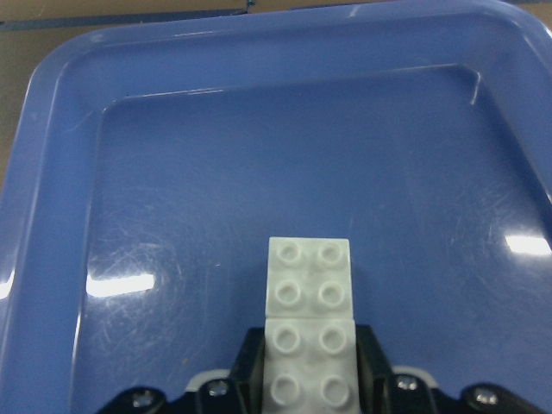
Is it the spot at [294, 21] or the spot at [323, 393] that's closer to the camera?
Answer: the spot at [323, 393]
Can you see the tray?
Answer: yes
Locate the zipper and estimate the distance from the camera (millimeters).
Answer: no zipper in view
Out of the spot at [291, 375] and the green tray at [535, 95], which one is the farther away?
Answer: not visible
